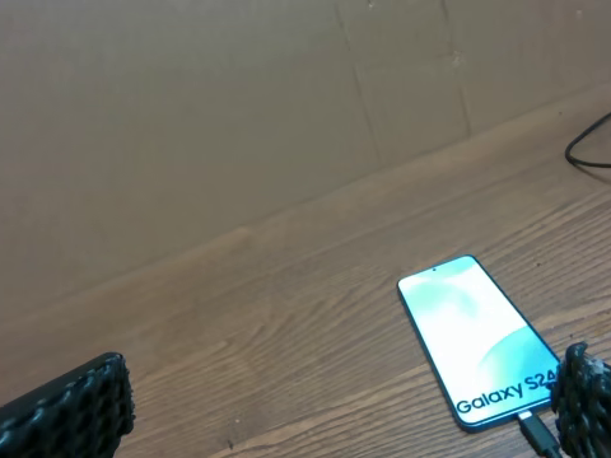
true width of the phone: 2.9 in
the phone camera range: 10.8 in
